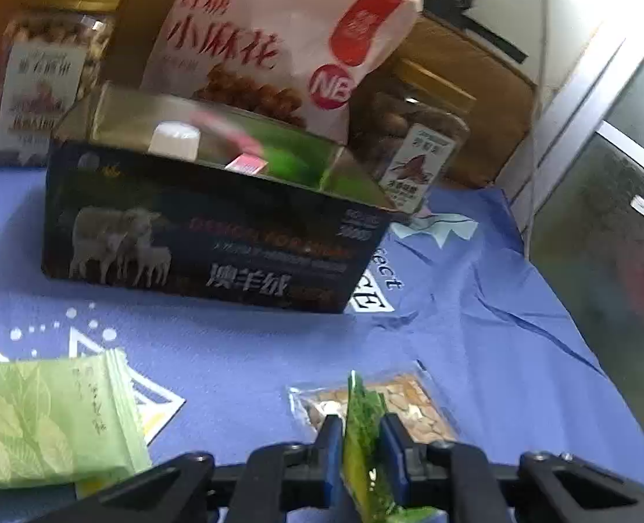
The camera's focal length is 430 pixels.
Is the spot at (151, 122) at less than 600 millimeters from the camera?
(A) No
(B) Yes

B

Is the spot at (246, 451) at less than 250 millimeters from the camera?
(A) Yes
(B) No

A

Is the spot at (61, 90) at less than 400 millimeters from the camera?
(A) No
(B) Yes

B

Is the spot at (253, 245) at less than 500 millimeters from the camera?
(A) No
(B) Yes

B

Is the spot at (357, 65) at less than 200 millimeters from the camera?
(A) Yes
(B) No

B

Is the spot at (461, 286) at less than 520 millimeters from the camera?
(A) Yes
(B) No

A

